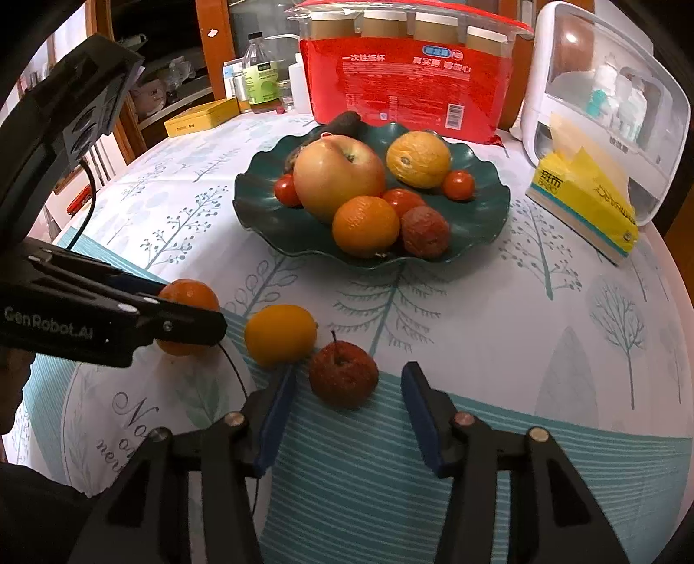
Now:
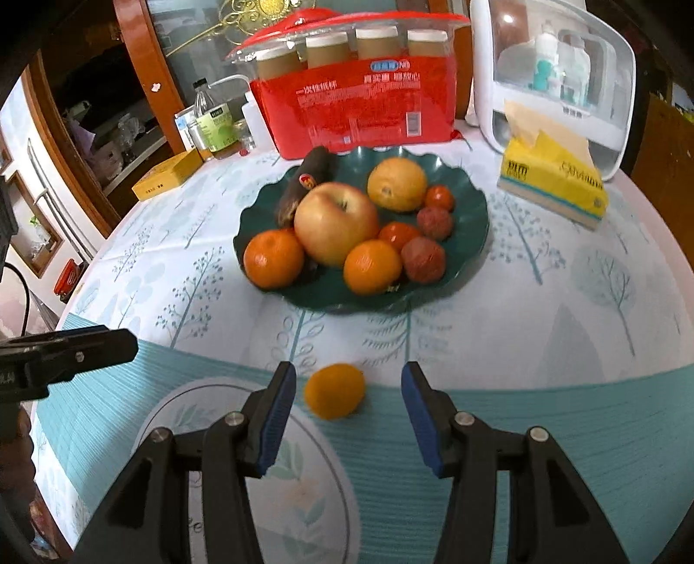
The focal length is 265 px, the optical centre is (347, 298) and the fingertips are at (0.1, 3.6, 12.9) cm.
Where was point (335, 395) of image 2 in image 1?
[275, 339]
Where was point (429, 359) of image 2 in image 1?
[403, 343]
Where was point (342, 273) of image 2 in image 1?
[330, 223]
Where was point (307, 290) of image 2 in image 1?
[290, 235]
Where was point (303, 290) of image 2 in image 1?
[286, 235]
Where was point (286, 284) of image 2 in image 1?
[271, 225]
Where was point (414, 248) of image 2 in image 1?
[417, 214]
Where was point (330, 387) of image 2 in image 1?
[272, 329]
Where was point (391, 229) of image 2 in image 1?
[396, 193]
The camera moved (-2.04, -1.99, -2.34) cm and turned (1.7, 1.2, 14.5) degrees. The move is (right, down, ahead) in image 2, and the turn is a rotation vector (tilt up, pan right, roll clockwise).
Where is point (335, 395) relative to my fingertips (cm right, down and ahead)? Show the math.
In image 1: (275, 339)
Lens distortion: small
Corrected for the turn = (275, 339) rotated by (-1.7, -1.2, -14.5) degrees = (282, 365)
Disparity in x = 282 - 335 = -53 px
Pixels from centre = 282 - 347 = -65 px
Depth = (focal length * move right - pixels from centre * move ahead) / disparity = (265 * (-2.04) - (-65) * (-2.34)) / (-53) = (-540.6 - 152.1) / (-53) = -692.7 / (-53) = 13.1 cm
Right of the camera: about -0.6 cm
Down from the camera: about 5.0 cm
Offset = (right, down, depth) - fingertips = (-0.6, 5.0, 13.1) - (0.1, 3.6, 12.9) = (-0.7, 1.4, 0.2) cm
If I closed now, would that point be between the fingertips? maybe
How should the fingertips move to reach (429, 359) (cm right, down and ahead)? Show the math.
In image 1: (403, 343)
Lens distortion: too large to triangulate
Depth: about 16.5 cm
Right of the camera: about 5.3 cm
Down from the camera: about 4.0 cm
Offset = (right, down, depth) - fingertips = (5.3, 4.0, 16.5) - (0.1, 3.6, 12.9) = (5.2, 0.4, 3.6) cm
If I closed now, would that point be between the fingertips? no
